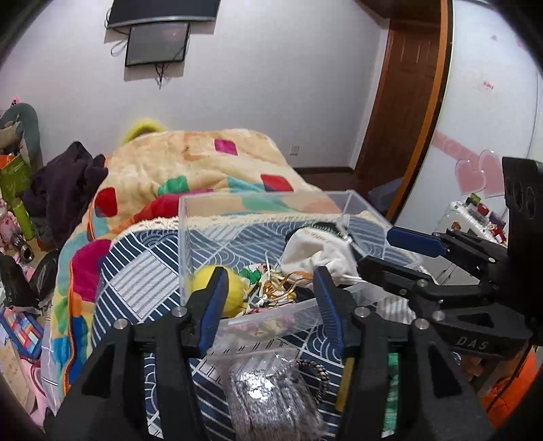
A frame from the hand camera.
Give me the range from the camera to the spot at x=183, y=123.
A: 1.27 metres
B: 0.77 metres
-> A
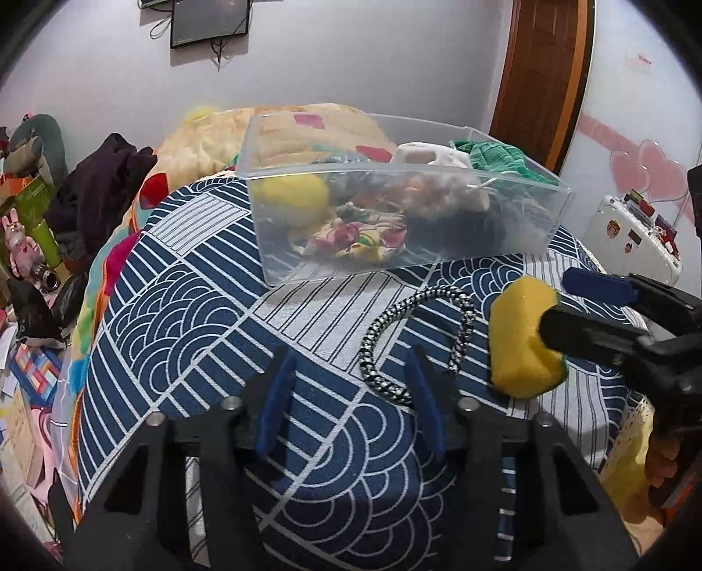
Give me the range from the camera to the spot at x=271, y=491.
A: 0.08 metres
B: 0.15 metres
-> A
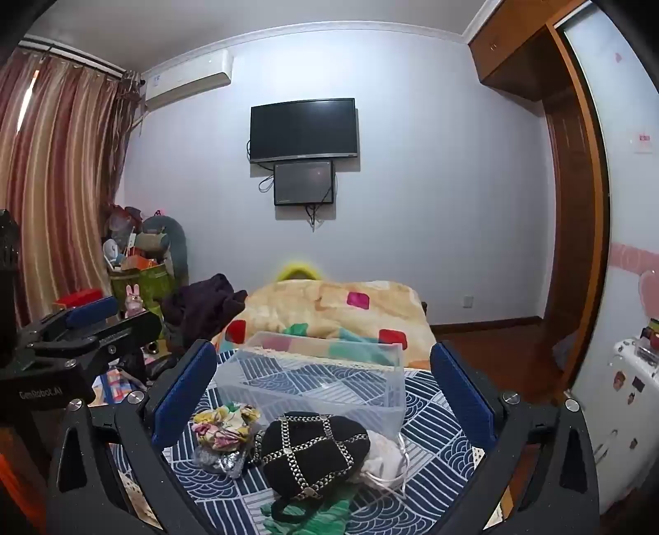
Give me the range from the camera to the spot at x=325, y=461.
A: 0.54 metres
B: 0.18 metres
C: 0.31 metres
D: 0.10 metres
-> B
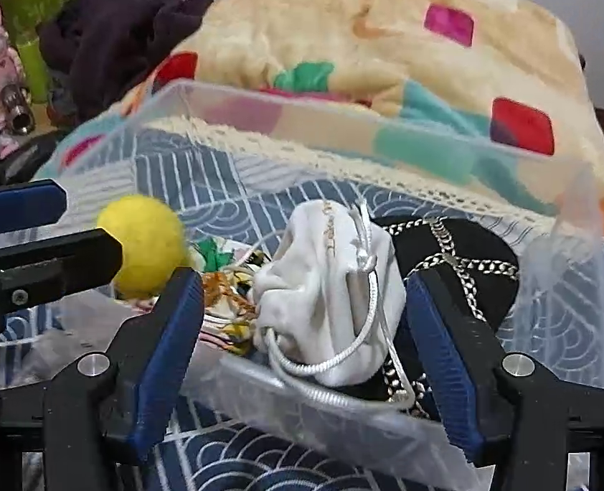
Give me the range from the camera to the spot at x=482, y=409.
A: 0.05 metres
B: 0.03 metres
C: 0.07 metres
-> C
